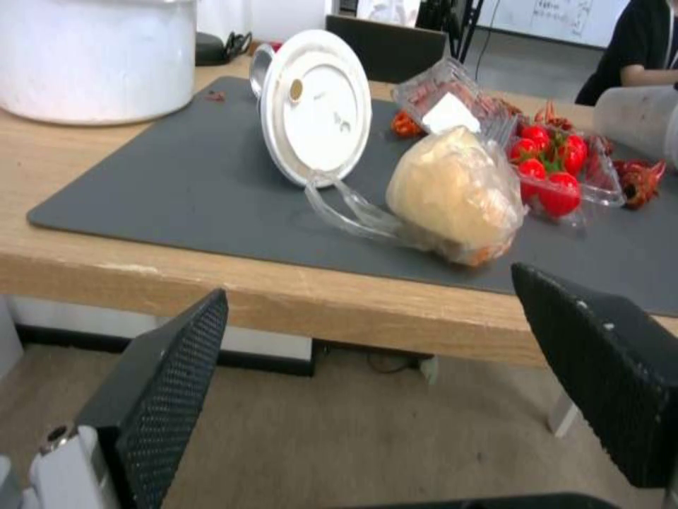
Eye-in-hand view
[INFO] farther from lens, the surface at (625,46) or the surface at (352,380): the surface at (625,46)
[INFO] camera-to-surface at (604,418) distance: 0.078 m
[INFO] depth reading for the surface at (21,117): 0.327 m
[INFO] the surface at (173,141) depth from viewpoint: 0.326 m
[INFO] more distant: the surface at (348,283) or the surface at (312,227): the surface at (312,227)
